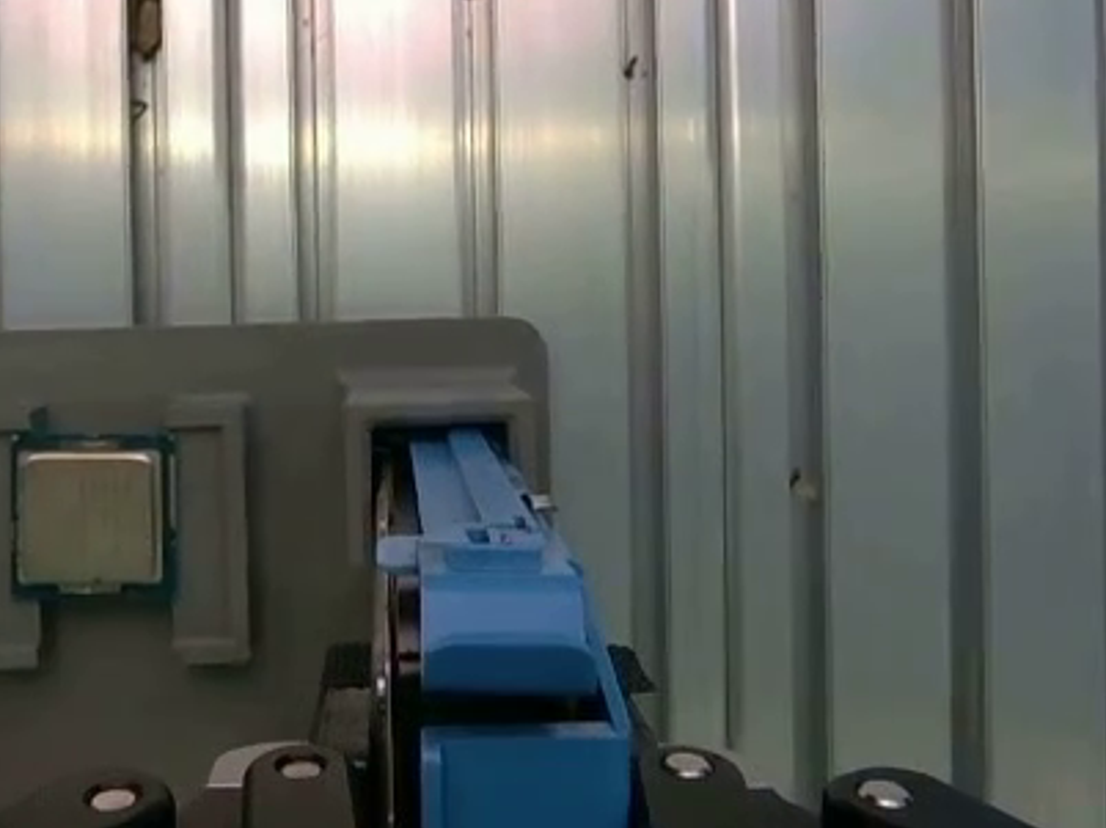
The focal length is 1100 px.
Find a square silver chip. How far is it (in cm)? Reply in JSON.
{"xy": [92, 518], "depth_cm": 24.2}
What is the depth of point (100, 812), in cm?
10.6
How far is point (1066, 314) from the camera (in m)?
0.269
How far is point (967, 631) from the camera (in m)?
0.269
